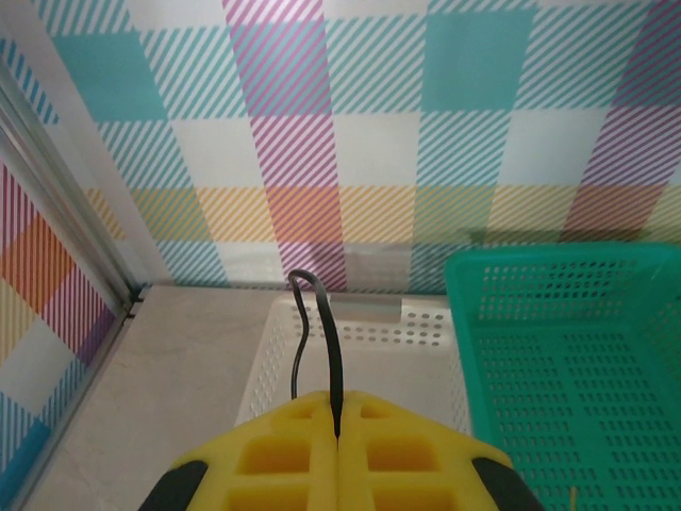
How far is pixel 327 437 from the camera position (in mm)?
70

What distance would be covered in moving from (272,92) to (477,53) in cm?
19.2

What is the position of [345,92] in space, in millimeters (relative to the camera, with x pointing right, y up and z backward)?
(10, 159, -402)

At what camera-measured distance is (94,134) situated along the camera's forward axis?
18.22 inches

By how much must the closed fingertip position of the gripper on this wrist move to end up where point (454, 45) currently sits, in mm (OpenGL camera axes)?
(104, 220, -270)

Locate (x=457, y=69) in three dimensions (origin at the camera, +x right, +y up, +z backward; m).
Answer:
(0.111, 0.170, -0.377)

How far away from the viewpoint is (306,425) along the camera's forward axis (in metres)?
0.074

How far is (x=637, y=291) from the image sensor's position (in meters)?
0.472

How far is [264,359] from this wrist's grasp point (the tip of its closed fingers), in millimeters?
360

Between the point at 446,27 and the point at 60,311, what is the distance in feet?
1.806

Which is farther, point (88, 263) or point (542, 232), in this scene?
point (88, 263)

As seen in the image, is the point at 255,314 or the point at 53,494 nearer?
the point at 53,494

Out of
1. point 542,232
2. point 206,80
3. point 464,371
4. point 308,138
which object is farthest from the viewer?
point 542,232

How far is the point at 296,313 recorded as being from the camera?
484 mm

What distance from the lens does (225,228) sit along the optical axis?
0.544 metres

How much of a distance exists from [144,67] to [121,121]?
7.4 centimetres

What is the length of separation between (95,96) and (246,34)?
0.596 feet

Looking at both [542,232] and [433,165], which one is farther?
[542,232]

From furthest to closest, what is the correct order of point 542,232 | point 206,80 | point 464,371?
1. point 542,232
2. point 206,80
3. point 464,371

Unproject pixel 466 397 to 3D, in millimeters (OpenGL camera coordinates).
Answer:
(113, -121, -357)

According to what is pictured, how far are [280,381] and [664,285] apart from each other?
17.21 inches

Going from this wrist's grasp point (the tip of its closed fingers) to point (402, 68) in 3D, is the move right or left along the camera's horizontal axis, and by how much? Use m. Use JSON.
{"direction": "right", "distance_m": 0.062}

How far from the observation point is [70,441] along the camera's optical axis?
1.504 ft

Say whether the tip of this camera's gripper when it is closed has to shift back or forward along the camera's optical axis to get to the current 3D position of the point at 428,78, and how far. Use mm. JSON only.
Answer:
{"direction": "forward", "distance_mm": 292}

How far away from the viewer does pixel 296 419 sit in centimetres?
7.7

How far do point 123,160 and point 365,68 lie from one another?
0.977ft

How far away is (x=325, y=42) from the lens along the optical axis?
372 mm
